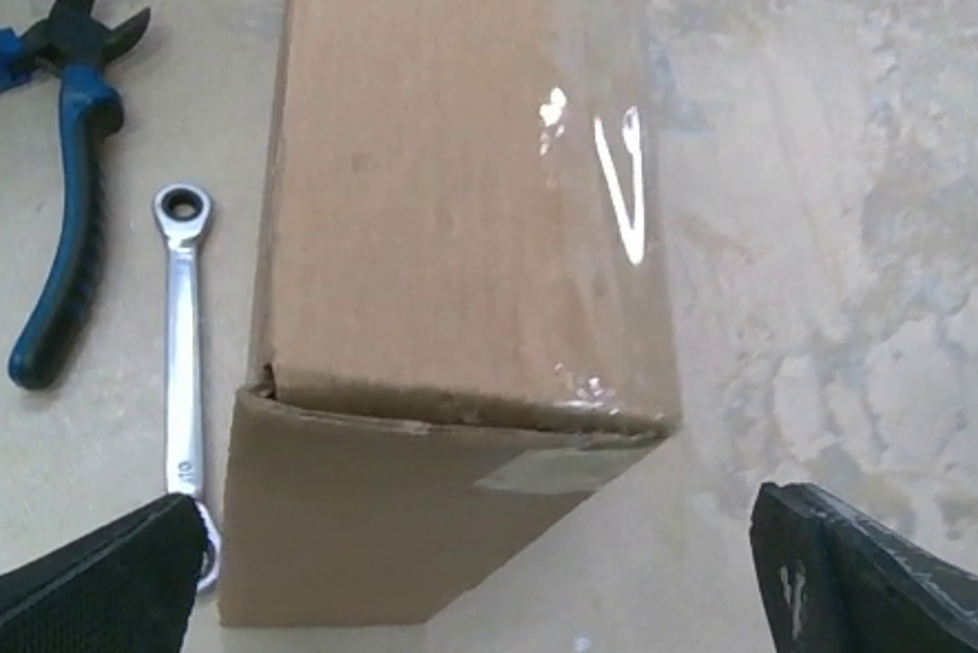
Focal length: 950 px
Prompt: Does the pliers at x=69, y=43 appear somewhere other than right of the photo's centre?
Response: yes

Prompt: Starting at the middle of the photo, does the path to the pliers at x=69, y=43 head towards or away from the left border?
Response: towards

